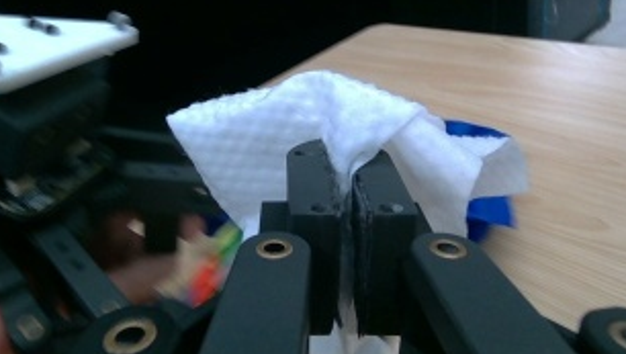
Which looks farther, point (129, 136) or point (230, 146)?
point (129, 136)

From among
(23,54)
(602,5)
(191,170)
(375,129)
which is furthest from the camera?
(602,5)

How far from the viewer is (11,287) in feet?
0.42

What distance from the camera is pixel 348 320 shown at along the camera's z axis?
90mm

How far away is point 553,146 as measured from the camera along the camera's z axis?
0.35 m

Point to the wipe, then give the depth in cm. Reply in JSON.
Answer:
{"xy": [326, 138], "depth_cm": 10.0}

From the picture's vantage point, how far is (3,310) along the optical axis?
0.13m

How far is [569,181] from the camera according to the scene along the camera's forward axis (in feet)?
1.03

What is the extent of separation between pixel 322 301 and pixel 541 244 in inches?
9.42

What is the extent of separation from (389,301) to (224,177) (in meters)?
0.06

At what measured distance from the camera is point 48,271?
147mm

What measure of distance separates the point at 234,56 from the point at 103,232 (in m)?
0.93

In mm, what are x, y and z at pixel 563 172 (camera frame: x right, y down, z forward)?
(178, -3, 321)

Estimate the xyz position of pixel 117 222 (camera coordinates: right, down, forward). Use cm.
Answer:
(-8.9, 2.0, 19.9)

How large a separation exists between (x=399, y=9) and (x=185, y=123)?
147.4 centimetres

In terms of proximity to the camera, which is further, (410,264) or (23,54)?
(23,54)

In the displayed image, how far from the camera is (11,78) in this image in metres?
0.12

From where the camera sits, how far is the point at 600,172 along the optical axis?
313mm
